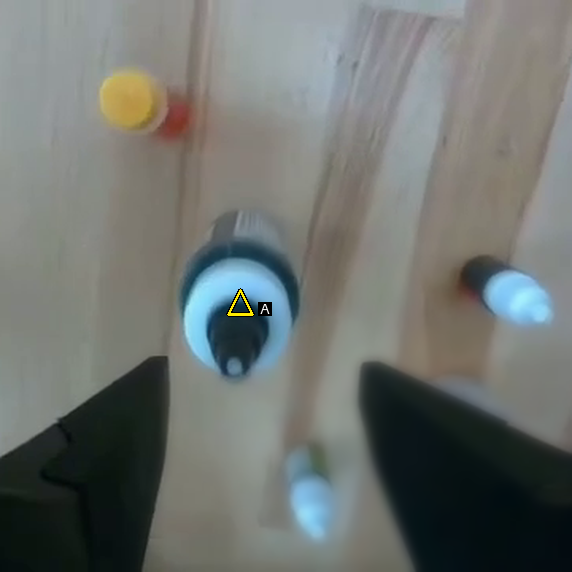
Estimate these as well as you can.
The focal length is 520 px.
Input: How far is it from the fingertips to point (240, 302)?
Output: 20 mm
